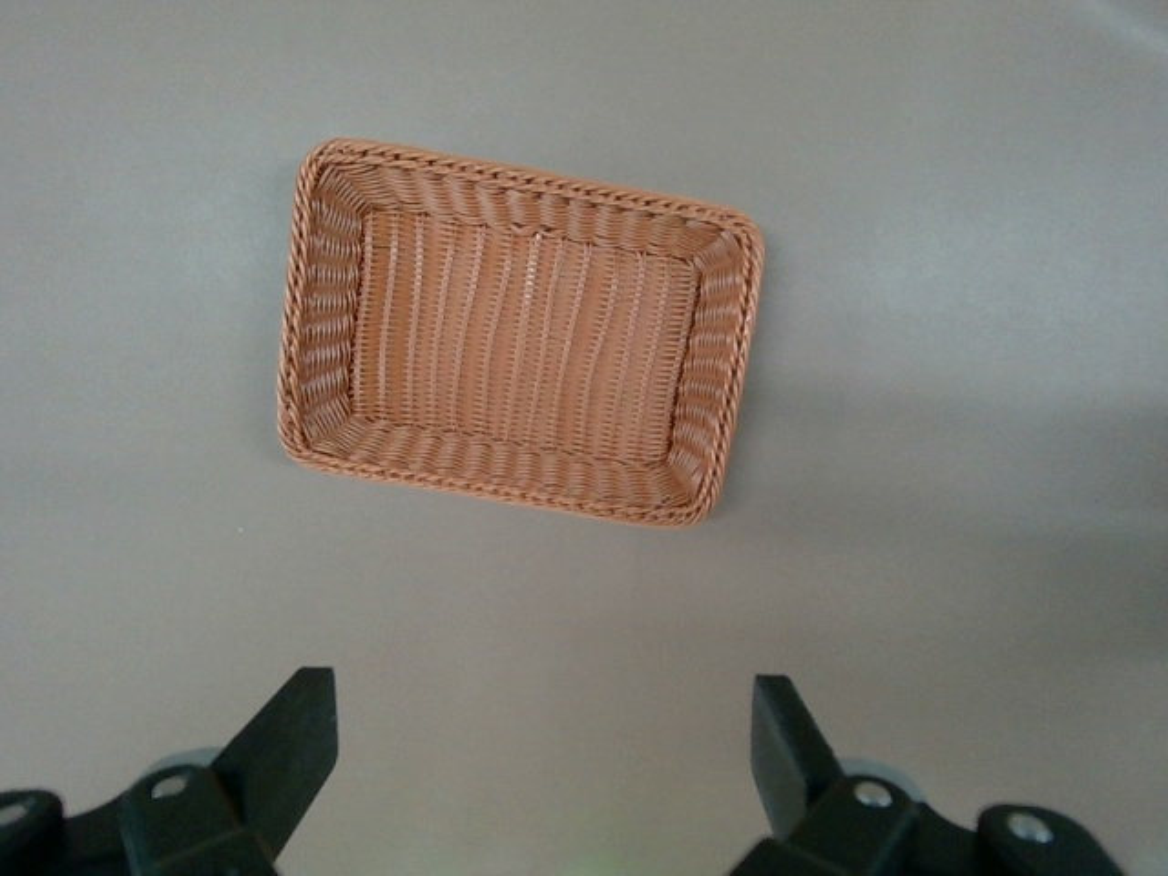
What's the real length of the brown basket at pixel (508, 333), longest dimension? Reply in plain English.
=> I'd put the brown basket at pixel (508, 333) at 343 millimeters.
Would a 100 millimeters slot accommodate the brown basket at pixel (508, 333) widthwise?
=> nope
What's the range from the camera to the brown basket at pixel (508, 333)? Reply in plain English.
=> The brown basket at pixel (508, 333) sits about 582 millimeters away.
